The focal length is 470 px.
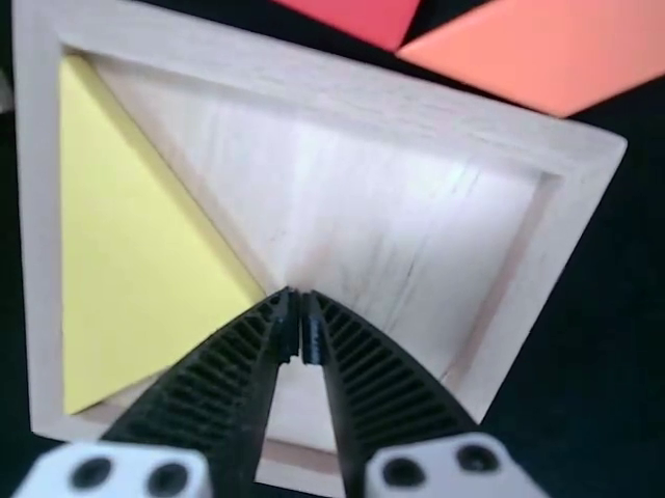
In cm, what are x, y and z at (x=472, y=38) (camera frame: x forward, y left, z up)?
(9.4, -2.9, 4.1)

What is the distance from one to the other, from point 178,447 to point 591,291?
0.107m

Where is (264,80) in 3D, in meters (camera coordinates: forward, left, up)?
(0.102, 0.013, 0.035)

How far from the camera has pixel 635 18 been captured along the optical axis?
0.298 ft

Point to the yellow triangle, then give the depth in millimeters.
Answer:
(124,238), 120 millimeters

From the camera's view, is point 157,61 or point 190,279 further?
point 190,279

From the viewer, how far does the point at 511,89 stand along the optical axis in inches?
3.87

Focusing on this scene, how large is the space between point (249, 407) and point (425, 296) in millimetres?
57

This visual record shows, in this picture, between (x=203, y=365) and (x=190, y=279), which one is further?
(x=190, y=279)

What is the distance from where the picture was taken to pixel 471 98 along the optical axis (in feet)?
0.330

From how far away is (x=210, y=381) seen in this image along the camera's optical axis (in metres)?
0.096

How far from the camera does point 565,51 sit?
0.095 meters

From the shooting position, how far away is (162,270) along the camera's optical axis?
12.4cm

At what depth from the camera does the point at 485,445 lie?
3.04 inches

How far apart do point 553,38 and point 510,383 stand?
94mm

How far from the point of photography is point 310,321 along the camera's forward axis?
0.116 metres

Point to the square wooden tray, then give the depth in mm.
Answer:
(311, 98), 104 mm

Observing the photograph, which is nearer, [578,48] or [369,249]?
[578,48]

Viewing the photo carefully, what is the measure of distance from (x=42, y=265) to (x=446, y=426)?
0.107 meters
